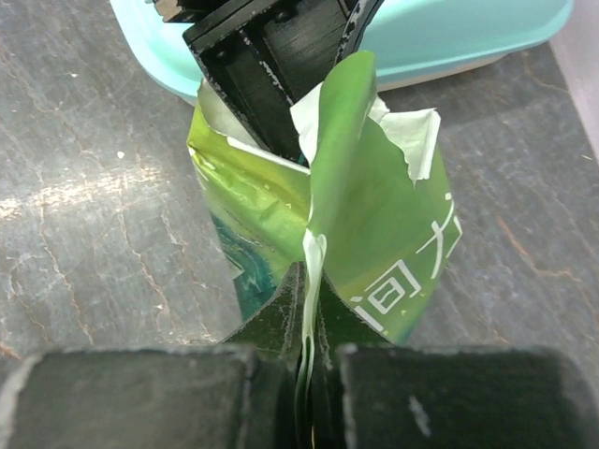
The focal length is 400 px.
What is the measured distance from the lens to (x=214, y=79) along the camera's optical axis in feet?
0.564

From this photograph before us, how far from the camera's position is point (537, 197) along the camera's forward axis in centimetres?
47.5

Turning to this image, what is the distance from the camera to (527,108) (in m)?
0.497

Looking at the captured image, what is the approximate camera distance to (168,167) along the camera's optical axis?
0.418 m

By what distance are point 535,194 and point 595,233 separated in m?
0.091

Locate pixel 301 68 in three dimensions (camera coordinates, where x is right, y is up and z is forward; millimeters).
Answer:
(1, 66, 172)

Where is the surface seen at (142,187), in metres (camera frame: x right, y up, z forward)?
(-0.157, 0.037, 0.410)

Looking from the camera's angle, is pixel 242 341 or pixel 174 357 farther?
pixel 242 341

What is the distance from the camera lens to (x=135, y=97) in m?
0.426

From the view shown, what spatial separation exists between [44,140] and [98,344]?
20.8 cm

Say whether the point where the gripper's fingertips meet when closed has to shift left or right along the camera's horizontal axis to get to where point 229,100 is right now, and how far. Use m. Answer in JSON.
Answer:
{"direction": "left", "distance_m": 0.033}

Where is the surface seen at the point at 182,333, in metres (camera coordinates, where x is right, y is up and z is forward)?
(-0.112, -0.105, 0.390)

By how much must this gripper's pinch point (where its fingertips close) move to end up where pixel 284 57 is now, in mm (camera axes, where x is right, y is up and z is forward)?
(-9, 89, 22)

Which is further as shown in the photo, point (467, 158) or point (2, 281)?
point (467, 158)

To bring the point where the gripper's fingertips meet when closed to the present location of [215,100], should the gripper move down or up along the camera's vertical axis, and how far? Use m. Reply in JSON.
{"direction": "up", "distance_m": 0.075}

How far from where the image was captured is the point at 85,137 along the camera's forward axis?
41.2 cm

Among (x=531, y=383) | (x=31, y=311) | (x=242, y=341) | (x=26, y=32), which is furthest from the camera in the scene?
(x=26, y=32)

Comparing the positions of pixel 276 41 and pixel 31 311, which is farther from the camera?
pixel 31 311

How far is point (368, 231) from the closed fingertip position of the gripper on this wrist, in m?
0.038

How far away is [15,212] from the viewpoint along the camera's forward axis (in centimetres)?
38.9

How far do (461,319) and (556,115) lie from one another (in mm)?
294

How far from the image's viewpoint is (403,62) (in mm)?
367

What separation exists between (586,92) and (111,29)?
57.8cm

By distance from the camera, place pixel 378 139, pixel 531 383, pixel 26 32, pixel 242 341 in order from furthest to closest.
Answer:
pixel 26 32 > pixel 378 139 > pixel 242 341 > pixel 531 383

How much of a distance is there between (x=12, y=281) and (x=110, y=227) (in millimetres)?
97

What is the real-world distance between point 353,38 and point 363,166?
52 mm

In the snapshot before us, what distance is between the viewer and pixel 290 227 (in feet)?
0.593
